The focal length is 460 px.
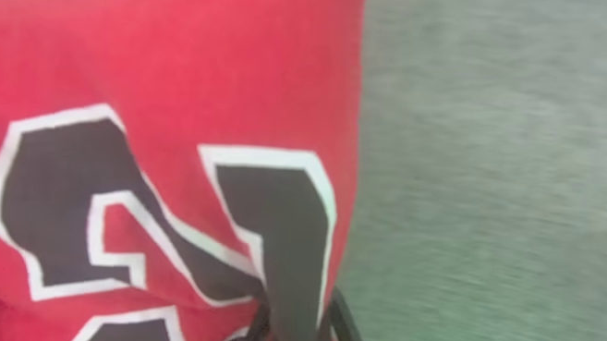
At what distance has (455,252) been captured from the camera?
0.14 meters

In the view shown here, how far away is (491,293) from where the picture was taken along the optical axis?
0.14 m

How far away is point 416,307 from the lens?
0.458 ft

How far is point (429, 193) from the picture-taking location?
14.0 cm

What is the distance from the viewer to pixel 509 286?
0.14m

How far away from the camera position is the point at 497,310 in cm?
13.6

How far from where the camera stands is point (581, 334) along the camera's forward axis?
13.2 cm

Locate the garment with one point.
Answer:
(97, 193)

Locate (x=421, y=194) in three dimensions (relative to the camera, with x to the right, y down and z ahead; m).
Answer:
(0.036, 0.008, 0.141)

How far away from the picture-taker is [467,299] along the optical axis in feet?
0.45
